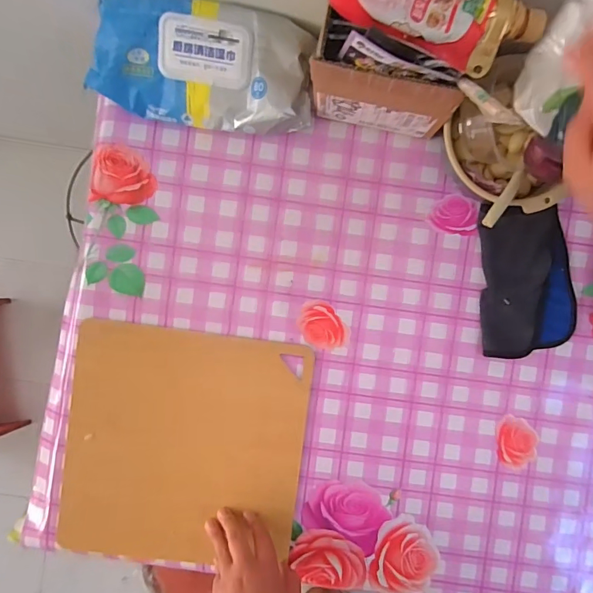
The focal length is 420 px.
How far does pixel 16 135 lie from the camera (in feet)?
4.554

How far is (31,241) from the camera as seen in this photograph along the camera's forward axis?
50.50 inches

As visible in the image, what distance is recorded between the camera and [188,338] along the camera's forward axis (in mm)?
530

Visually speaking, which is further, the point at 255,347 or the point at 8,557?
the point at 8,557

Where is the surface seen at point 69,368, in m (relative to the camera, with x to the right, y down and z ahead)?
(-0.288, 0.092, 0.543)

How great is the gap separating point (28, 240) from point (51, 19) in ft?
2.297

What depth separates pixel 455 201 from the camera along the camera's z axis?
514 millimetres

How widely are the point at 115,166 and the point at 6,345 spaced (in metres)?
0.848

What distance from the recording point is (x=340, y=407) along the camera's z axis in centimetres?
52.3

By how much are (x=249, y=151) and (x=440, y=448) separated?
447 mm

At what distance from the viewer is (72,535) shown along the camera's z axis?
1.734 ft

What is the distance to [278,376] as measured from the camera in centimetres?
52.2

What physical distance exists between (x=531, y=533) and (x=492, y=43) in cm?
56.9

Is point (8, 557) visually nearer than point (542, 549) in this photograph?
No

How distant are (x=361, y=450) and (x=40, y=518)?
42.1cm

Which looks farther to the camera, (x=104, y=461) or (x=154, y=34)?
(x=104, y=461)

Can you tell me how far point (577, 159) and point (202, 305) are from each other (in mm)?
412

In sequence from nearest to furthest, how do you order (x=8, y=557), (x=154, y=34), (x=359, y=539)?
(x=154, y=34) → (x=359, y=539) → (x=8, y=557)

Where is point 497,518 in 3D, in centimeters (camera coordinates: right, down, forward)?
(26.1, 28.8, 51.4)

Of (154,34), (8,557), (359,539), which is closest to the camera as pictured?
(154,34)

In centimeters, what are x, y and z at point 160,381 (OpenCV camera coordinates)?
(-17.1, 10.8, 53.1)

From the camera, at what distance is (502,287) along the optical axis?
20.00 inches

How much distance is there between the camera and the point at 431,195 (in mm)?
518
